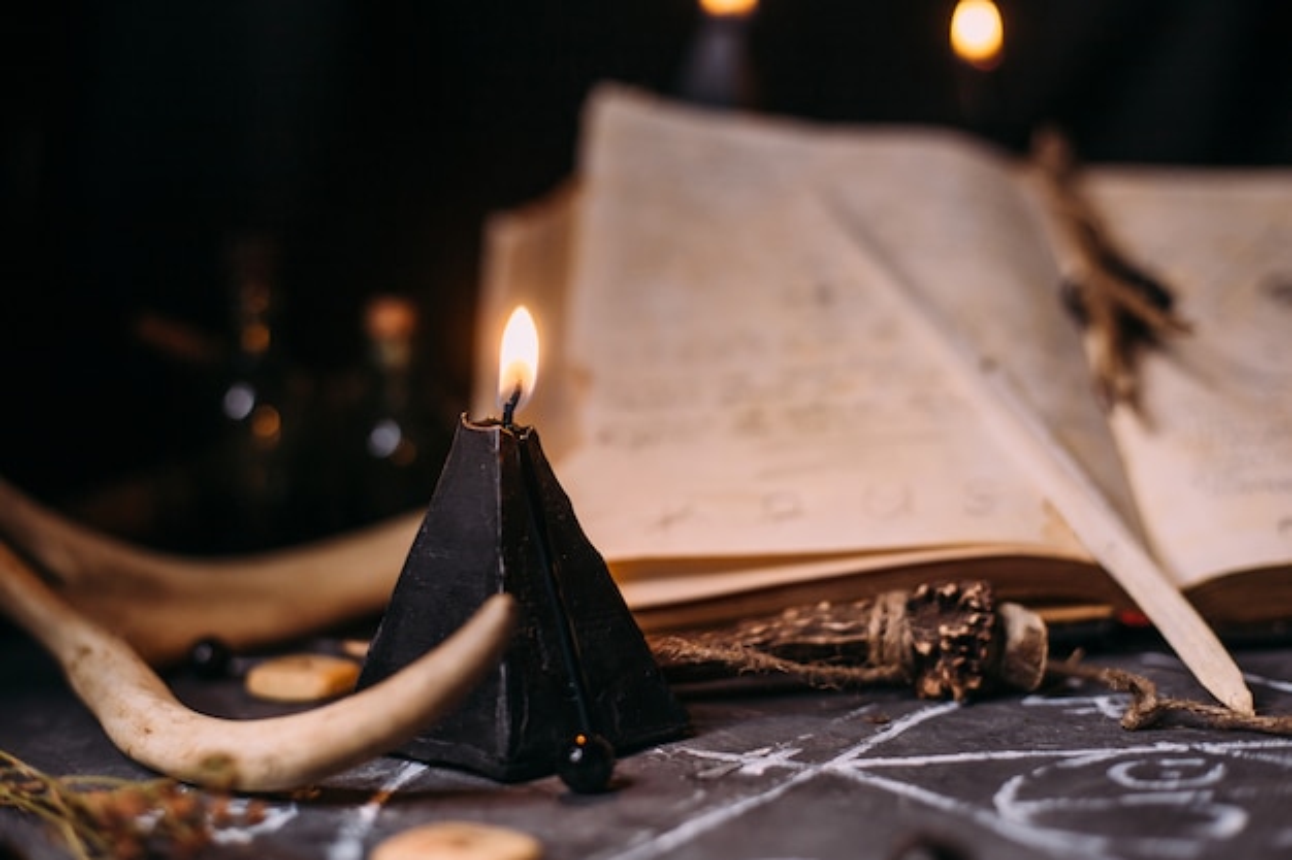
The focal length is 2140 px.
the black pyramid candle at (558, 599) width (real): 7 centimetres
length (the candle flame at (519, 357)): 3 centimetres
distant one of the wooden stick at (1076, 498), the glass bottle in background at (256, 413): The glass bottle in background
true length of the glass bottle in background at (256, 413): 13 centimetres
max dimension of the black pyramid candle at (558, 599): 14 centimetres
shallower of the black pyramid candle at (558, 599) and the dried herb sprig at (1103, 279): The black pyramid candle
